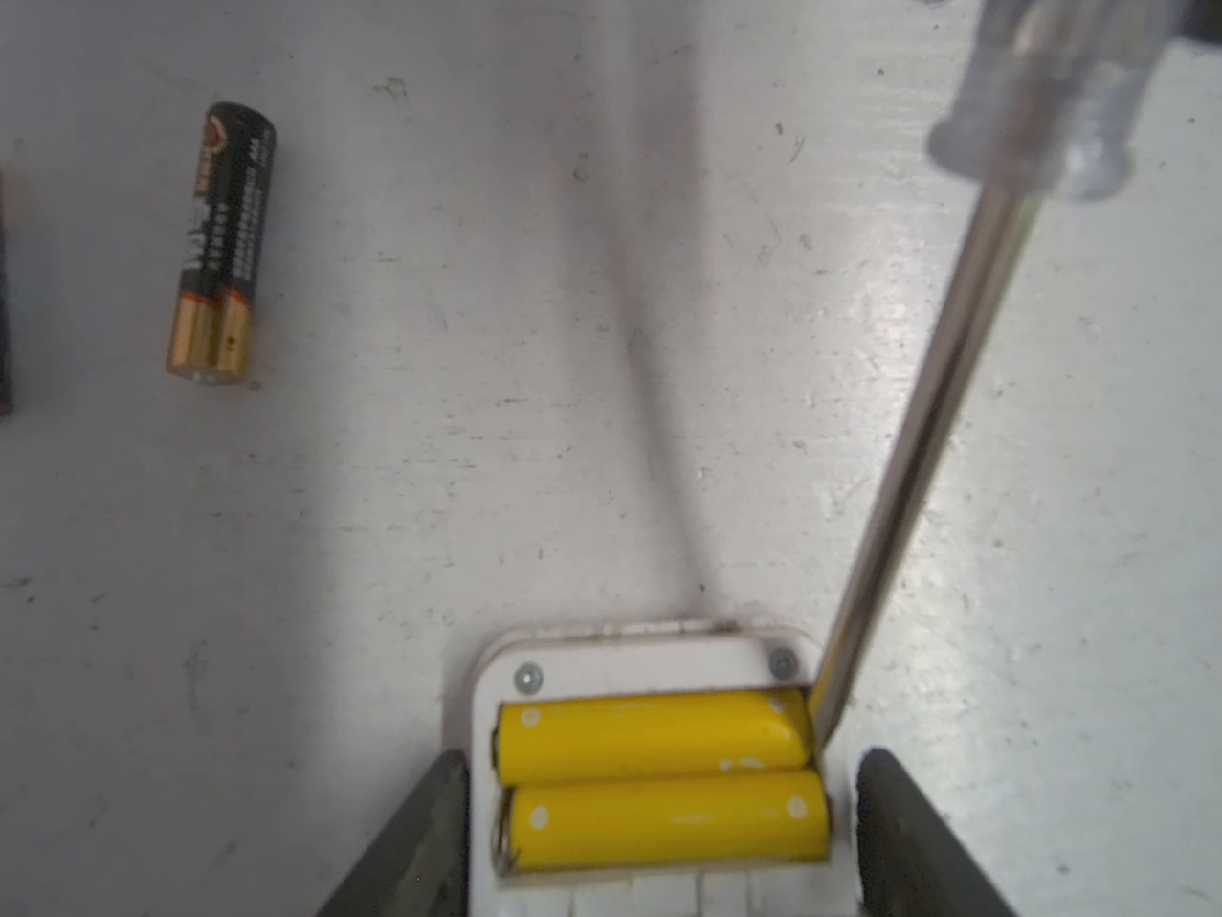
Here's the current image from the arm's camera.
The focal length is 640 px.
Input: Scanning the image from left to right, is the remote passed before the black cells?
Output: No
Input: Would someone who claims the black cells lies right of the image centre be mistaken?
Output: Yes
